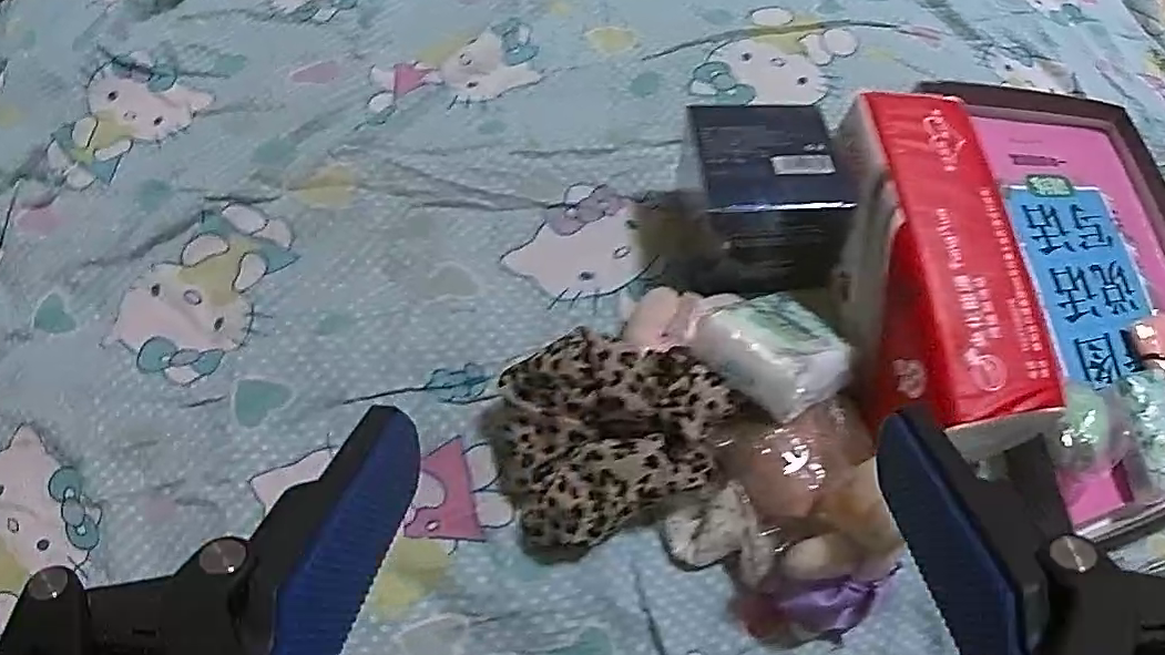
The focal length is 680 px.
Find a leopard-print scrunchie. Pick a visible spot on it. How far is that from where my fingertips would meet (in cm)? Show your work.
Where the fingertips would meet: at (652, 409), depth ≈ 13.1 cm
Leopard-print scrunchie: at (616, 444), depth ≈ 26.5 cm
Ahead = object depth - fingertip depth = 26.5 - 13.1 = 13.4 cm
Right of the fingertips ≈ -1.5 cm
Down from the fingertips ≈ 5.1 cm
Straight-line distance = sqrt(ahead^2 + right^2 + down^2) = sqrt(13.4^2 + (-1.5)^2 + 5.1^2) = 14.4 cm
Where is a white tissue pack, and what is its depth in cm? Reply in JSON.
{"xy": [772, 350], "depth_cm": 27.5}
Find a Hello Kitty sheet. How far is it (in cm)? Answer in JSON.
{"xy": [273, 145], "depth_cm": 35.6}
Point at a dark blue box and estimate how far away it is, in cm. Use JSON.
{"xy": [766, 178], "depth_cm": 32.6}
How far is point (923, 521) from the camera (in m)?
0.095
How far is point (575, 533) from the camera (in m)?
0.255
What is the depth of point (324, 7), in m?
0.427
